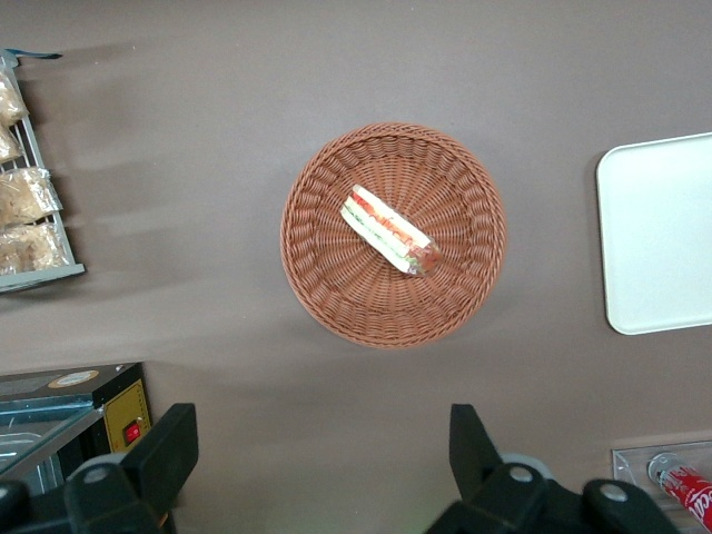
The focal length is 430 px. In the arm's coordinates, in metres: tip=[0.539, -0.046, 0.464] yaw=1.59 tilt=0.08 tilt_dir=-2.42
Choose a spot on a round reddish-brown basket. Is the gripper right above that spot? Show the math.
Round reddish-brown basket: at (324, 289)
Going straight down, the gripper lands at: (364, 274)
Gap right in the image ~ -0.056 m
Gap up in the image ~ -0.020 m
Image right, in the arm's axes = (cos(yaw), sin(yaw)) = (cos(1.59), sin(1.59)) = (-0.019, 1.000)
Image up, in the arm's axes = (-sin(yaw), cos(yaw)) = (-1.000, -0.019)
Move = gap right * image right + gap up * image up = -0.056 * (-0.019, 1.000) + (-0.020) * (-1.000, -0.019) = (0.021, -0.056) m
Goal = tip + move = (0.539, -0.046) + (0.021, -0.056) = (0.560, -0.102) m
Distance to move = sqrt(0.021**2 + (-0.056)**2) = 0.060 m
Lined up (within 0.02 m)? 0.060 >= 0.02, so no
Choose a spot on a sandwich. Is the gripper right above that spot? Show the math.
Sandwich: at (388, 233)
Going straight down, the gripper lands at: (364, 274)
Gap right in the image ~ 0.032 m
Gap up in the image ~ 0.060 m
Image right, in the arm's axes = (cos(yaw), sin(yaw)) = (cos(1.59), sin(1.59)) = (-0.019, 1.000)
Image up, in the arm's axes = (-sin(yaw), cos(yaw)) = (-1.000, -0.019)
Move = gap right * image right + gap up * image up = 0.032 * (-0.019, 1.000) + 0.060 * (-1.000, -0.019) = (-0.061, 0.031) m
Goal = tip + move = (0.539, -0.046) + (-0.061, 0.031) = (0.478, -0.015) m
Distance to move = sqrt((-0.061)**2 + 0.031**2) = 0.068 m
Lined up (within 0.02 m)? 0.068 >= 0.02, so no
